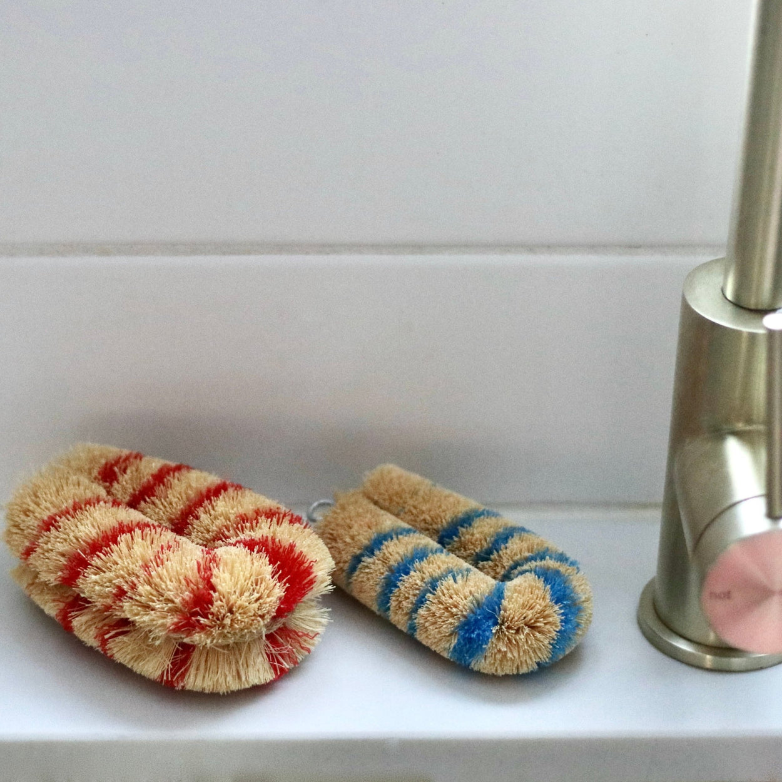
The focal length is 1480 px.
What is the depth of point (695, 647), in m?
0.574
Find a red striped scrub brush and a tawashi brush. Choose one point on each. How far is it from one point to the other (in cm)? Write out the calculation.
Red striped scrub brush: pixel (169, 569), depth ≈ 54.4 cm
Tawashi brush: pixel (457, 573), depth ≈ 57.1 cm
Offset across the image ≈ 10.7 cm
Depth offset = 57.1 - 54.4 = 2.7 cm
Distance = sqrt(offset across the image^2 + depth offset^2) = sqrt(10.7^2 + 2.7^2) = 11.0 cm
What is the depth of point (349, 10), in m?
0.574
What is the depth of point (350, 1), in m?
0.572
